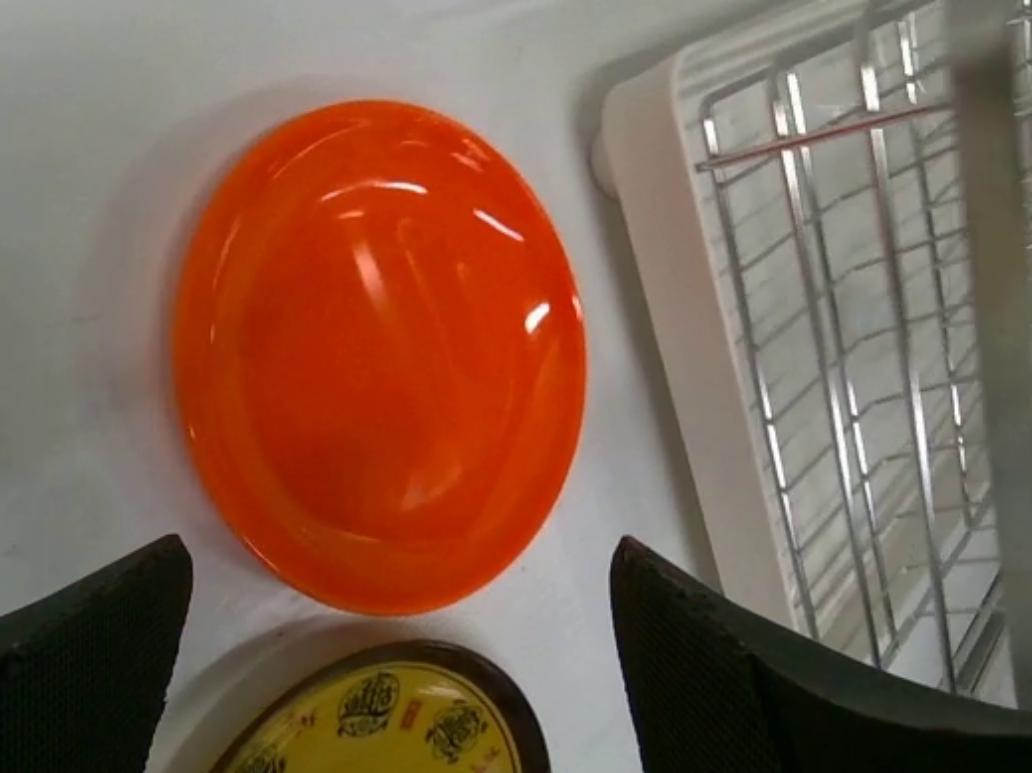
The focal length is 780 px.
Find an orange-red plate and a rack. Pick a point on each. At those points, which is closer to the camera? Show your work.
Orange-red plate: at (382, 358), depth ≈ 24.0 cm
Rack: at (863, 336), depth ≈ 40.1 cm
Compare the depths: 24.0 < 40.1
Answer: orange-red plate
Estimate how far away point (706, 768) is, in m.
0.097
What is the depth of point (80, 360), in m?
0.189
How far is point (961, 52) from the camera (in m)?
0.185
